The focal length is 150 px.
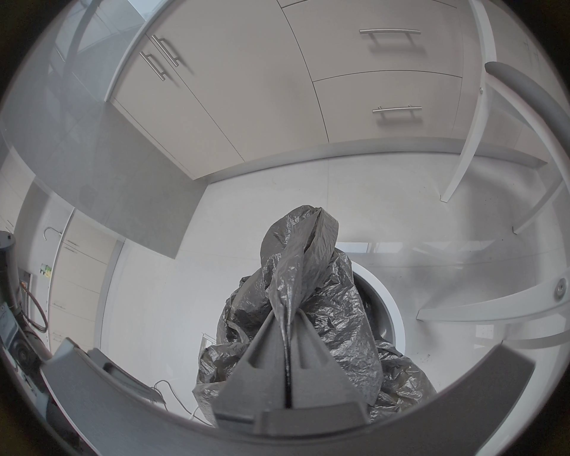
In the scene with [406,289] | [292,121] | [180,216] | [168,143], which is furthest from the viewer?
[180,216]

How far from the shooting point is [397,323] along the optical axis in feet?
0.401

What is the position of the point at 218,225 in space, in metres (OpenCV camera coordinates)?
(-0.316, -0.009, 0.696)

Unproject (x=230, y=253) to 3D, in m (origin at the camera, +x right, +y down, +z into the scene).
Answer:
(-0.217, 0.103, 0.587)

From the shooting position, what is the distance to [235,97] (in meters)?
0.385

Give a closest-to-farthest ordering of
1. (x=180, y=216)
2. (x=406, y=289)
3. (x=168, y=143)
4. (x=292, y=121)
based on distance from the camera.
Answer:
1. (x=406, y=289)
2. (x=292, y=121)
3. (x=168, y=143)
4. (x=180, y=216)

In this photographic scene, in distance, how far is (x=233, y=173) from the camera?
81.7 centimetres

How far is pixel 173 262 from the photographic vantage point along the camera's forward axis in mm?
702

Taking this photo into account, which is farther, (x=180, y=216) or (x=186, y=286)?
(x=180, y=216)

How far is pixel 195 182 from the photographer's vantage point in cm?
84.7

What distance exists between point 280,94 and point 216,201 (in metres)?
0.615

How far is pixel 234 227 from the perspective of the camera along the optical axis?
64.7cm

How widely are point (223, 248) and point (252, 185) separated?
337mm

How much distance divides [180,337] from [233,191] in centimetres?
73.2

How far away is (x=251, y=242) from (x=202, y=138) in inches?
19.19

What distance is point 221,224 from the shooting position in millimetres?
691

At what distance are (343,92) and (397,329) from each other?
522 millimetres

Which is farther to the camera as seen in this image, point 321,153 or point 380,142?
point 321,153

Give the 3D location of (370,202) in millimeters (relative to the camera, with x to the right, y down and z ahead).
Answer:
(282, -82, 461)

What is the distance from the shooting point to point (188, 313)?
1.685ft

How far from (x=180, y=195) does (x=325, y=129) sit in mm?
800

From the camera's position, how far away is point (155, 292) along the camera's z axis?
64.7cm

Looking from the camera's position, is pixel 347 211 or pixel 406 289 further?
pixel 347 211
